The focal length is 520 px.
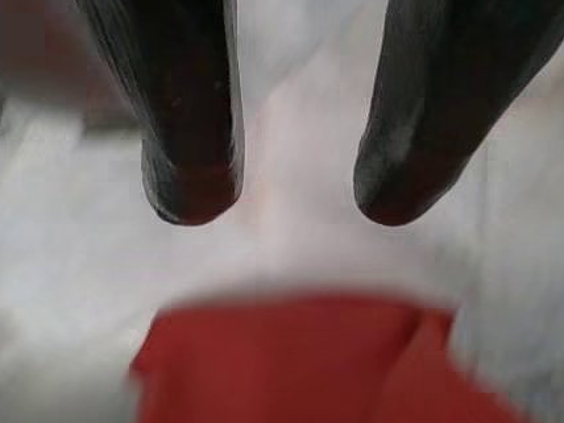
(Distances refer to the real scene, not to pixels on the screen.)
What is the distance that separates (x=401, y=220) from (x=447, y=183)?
0.052ft

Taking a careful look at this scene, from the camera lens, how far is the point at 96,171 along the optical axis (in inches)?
24.05

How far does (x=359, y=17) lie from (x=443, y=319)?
382 millimetres

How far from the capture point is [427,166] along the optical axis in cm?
7.9

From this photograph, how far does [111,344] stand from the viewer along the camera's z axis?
61.7 centimetres

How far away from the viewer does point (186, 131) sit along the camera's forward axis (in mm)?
68

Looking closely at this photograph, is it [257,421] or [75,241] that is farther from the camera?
[75,241]

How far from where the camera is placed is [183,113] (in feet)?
0.214

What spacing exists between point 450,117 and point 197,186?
0.040 m

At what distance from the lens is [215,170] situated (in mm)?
81

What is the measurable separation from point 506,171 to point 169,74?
2.209 ft

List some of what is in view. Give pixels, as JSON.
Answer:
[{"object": "red pillow", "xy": [335, 414]}]

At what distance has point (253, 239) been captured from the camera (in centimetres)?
63.0

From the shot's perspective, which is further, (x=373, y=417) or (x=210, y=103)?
(x=373, y=417)

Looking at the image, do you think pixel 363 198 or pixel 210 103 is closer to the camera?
pixel 210 103

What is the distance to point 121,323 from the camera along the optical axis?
617 millimetres

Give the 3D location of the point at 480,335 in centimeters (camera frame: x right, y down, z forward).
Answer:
(24.7, 15.5, 65.9)

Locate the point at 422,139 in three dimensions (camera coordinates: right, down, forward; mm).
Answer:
(19, -10, 73)
